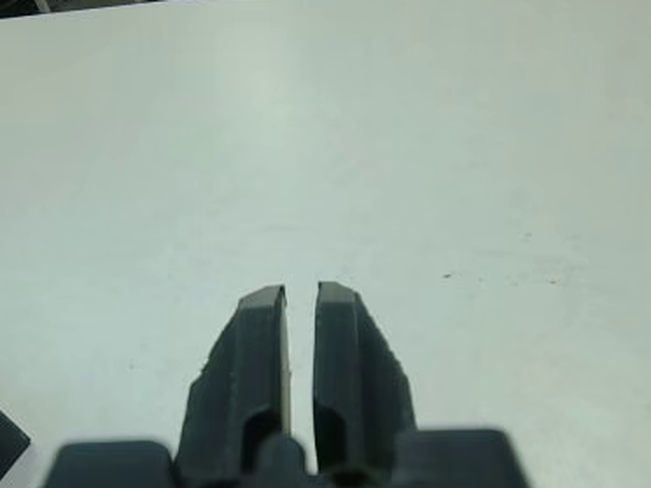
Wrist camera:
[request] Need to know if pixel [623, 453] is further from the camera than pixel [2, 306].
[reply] No.
